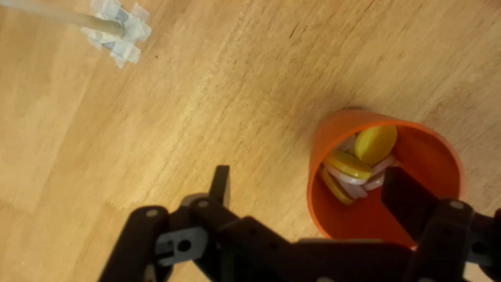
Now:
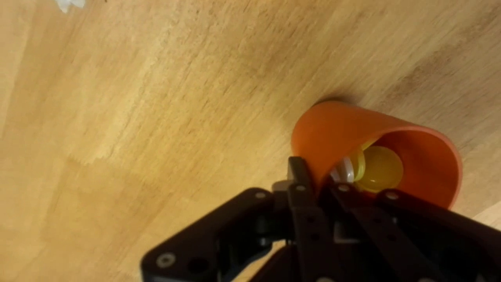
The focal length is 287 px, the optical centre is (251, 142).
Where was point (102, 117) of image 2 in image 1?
[141, 160]
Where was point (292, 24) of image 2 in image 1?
[319, 68]
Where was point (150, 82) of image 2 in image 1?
[189, 126]
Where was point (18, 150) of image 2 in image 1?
[58, 197]
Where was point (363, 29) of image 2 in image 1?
[384, 70]
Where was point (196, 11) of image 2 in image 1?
[234, 62]
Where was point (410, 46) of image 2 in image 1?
[430, 83]
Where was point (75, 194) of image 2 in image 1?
[106, 242]
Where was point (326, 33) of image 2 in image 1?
[350, 76]
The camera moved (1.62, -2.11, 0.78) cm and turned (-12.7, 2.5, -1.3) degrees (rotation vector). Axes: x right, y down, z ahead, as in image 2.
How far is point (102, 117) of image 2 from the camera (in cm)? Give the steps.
In image 1: (141, 160)
Lens distortion: small
Corrected for the turn = (141, 160) rotated by (12.7, -2.5, 1.3) degrees = (125, 93)
Shift in y = 93 - 117 = -24 px
Pixels from centre = 93 - 142 = -49 px
Depth = (focal length * move down - pixels from centre * move ahead) / shift = (287 * (-2.11) - (-49) * 0.78) / (-24) = (-605.57 - (-38.22)) / (-24) = -567.35 / (-24) = 23.6 cm
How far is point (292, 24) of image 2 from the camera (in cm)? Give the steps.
In image 1: (319, 68)
Lens distortion: small
Corrected for the turn = (319, 68) rotated by (12.7, -2.5, 1.3) degrees = (314, -2)
Shift in y = -2 - 24 = -26 px
Pixels from centre = -2 - 142 = -144 px
Depth = (focal length * move down - pixels from centre * move ahead) / shift = (287 * (-2.11) - (-144) * 0.78) / (-26) = (-605.57 - (-112.32)) / (-26) = -493.25 / (-26) = 19.0 cm
